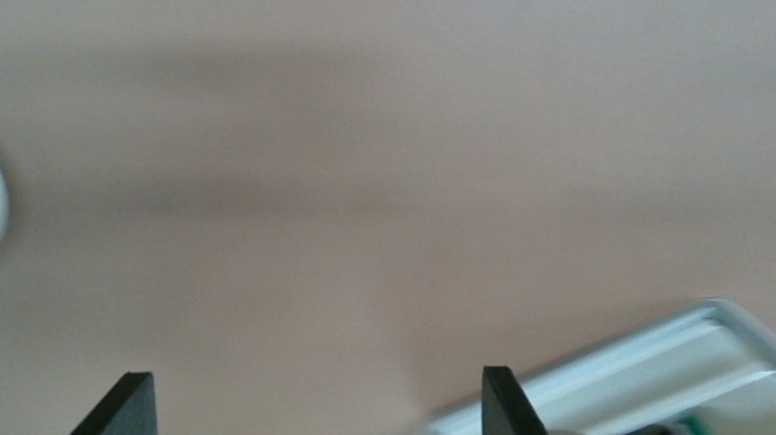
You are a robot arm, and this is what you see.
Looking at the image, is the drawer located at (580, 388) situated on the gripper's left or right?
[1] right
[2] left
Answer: 1
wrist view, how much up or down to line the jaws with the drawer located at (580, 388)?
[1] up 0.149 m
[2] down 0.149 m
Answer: 2
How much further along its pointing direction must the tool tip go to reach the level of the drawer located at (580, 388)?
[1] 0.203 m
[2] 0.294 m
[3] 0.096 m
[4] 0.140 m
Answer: 2
